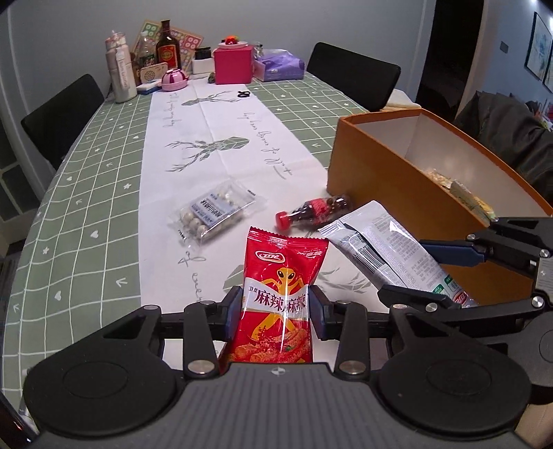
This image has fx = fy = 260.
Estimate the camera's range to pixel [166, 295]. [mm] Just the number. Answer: 245
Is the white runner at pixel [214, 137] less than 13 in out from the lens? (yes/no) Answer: No.
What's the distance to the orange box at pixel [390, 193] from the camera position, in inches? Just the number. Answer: 10.2
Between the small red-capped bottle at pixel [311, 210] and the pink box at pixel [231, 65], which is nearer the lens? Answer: small red-capped bottle
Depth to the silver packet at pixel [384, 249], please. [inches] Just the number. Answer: 6.8
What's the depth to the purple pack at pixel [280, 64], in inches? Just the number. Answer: 27.7
